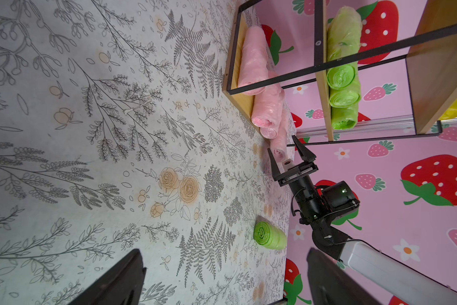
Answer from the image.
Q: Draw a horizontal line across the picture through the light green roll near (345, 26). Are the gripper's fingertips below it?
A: Yes.
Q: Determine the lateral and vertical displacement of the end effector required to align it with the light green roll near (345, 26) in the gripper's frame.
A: Right by 20.6 cm, up by 14.7 cm.
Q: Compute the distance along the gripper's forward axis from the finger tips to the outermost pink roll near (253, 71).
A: About 31.0 cm.
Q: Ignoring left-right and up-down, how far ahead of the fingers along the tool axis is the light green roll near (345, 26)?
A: About 30.4 cm.
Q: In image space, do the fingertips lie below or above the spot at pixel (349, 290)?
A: Above.
